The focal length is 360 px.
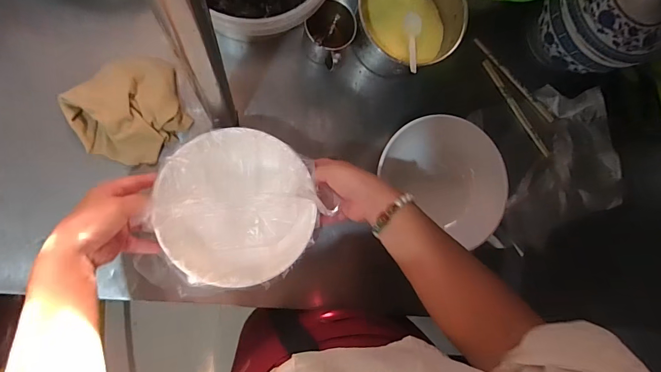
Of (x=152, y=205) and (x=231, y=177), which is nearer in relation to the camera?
(x=152, y=205)

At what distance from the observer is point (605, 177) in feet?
1.992

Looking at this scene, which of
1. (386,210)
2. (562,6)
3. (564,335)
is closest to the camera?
(564,335)

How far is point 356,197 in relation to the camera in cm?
42.8

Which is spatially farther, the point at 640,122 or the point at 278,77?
the point at 640,122

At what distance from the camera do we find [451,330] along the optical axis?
1.148 ft

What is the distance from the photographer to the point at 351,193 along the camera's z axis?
1.416ft

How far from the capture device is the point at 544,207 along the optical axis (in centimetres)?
60.6

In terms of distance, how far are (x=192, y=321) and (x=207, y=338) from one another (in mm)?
73

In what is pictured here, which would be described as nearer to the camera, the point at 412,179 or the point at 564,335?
the point at 564,335

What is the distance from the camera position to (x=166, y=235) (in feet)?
1.395

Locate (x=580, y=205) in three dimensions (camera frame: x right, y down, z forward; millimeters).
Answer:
(420, 33, 609)

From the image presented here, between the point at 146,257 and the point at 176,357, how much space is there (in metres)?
0.919

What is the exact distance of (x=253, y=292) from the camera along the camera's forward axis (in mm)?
509

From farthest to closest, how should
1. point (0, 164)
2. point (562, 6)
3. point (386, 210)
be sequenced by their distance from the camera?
point (562, 6)
point (0, 164)
point (386, 210)

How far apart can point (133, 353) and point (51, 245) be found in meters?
1.056

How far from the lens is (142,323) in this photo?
47.02 inches

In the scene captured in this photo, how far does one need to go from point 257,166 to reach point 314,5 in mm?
222

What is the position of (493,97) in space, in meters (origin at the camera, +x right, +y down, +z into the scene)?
(0.271, -0.148, 0.601)

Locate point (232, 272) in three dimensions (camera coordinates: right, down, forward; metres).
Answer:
(-0.117, 0.103, 0.431)

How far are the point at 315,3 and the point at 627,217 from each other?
1057 millimetres

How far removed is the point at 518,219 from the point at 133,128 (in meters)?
0.600

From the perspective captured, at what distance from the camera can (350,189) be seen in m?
0.431
